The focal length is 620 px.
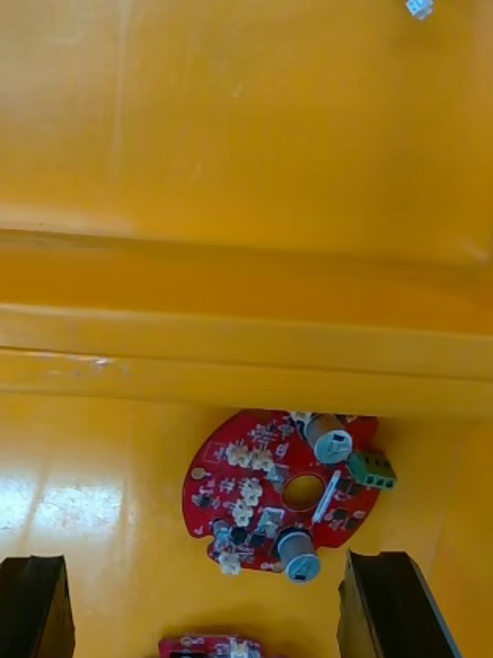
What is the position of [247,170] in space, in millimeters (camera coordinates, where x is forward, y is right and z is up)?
(232, 0, 61)

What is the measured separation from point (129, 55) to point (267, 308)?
10.5cm

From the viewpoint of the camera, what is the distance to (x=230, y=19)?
8.31 inches

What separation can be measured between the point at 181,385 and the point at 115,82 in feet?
0.37

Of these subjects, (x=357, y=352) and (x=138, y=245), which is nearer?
(x=357, y=352)

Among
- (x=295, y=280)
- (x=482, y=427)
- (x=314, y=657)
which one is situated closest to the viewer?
(x=295, y=280)

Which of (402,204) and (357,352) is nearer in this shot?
(357,352)

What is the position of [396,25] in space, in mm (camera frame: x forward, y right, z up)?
(216, 54, 109)

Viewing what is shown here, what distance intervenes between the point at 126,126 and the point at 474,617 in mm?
247

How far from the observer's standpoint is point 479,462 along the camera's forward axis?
0.27 m

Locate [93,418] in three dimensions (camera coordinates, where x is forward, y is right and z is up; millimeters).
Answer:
(266, -66, -38)

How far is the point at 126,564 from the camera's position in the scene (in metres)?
0.30

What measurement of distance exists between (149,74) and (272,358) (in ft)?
0.37

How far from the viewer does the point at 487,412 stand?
20.5cm

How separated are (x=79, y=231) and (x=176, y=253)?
39 millimetres

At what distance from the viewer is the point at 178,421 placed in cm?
26.9

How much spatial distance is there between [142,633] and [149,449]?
0.11 metres

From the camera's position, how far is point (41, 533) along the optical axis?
28.6cm

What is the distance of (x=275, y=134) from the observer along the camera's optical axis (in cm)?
22.8

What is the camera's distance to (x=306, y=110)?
225mm

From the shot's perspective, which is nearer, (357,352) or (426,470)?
(357,352)

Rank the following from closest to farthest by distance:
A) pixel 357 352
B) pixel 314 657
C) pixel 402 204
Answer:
pixel 357 352 < pixel 402 204 < pixel 314 657

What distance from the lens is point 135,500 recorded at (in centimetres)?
28.3
